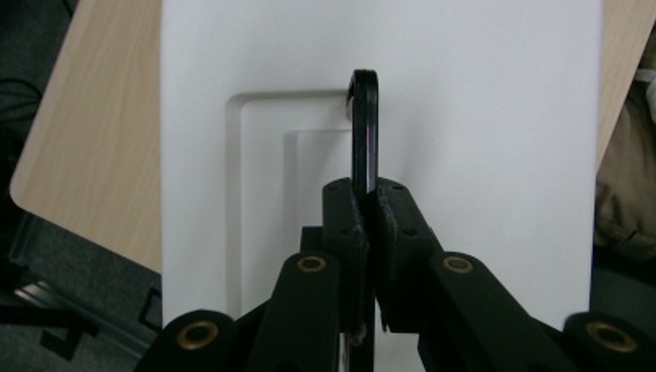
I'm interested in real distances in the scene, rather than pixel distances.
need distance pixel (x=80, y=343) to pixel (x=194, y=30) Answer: Approximately 1.402 m.
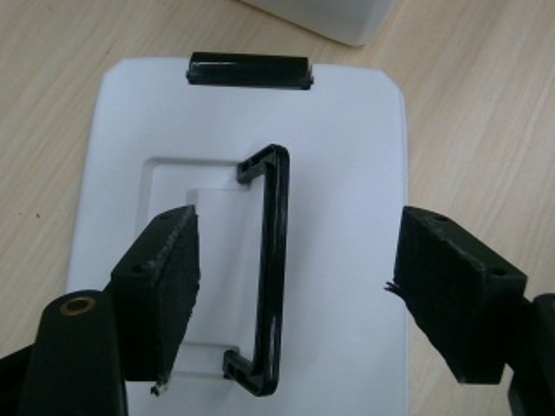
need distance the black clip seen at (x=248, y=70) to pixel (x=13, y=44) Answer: Approximately 0.166 m.
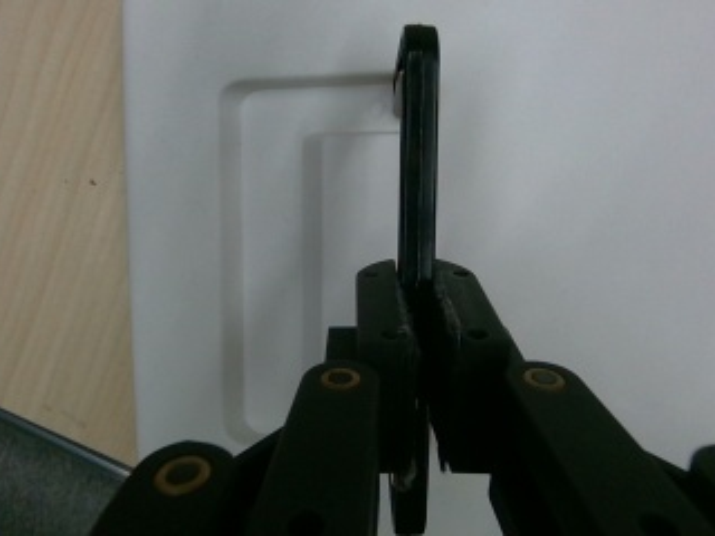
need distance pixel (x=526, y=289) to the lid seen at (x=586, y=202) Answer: Approximately 0.037 m.
